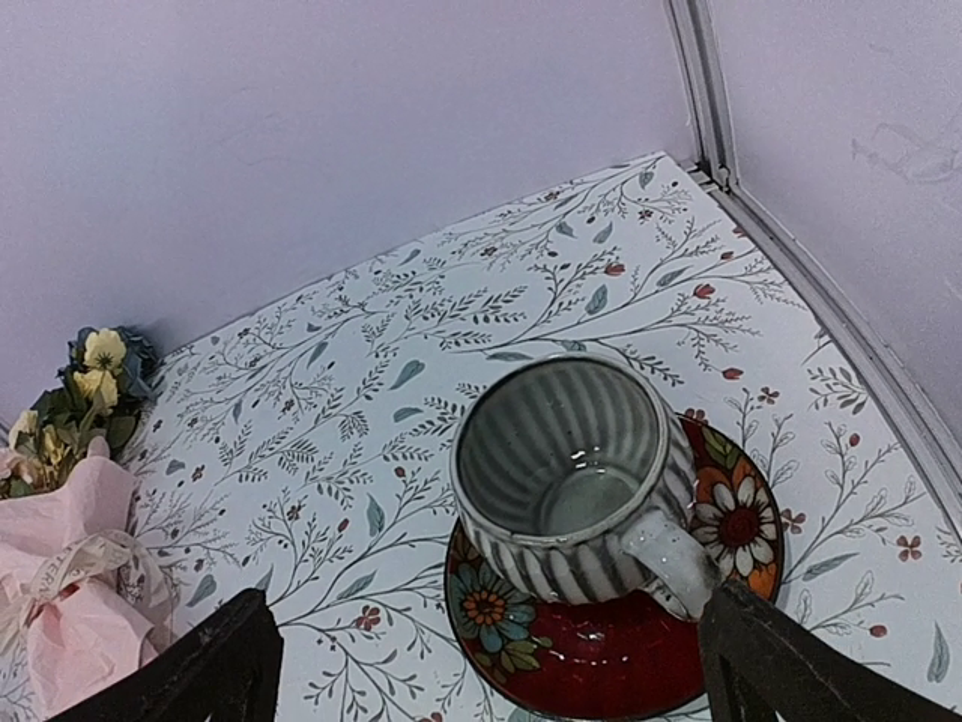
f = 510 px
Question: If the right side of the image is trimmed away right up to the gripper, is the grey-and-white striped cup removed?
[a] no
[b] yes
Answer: [b] yes

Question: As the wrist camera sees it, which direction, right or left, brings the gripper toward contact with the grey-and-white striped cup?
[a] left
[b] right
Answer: [b] right

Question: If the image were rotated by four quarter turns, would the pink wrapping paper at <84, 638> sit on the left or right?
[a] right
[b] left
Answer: [b] left

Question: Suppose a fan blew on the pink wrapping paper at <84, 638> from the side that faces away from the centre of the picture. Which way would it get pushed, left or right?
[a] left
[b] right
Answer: [b] right

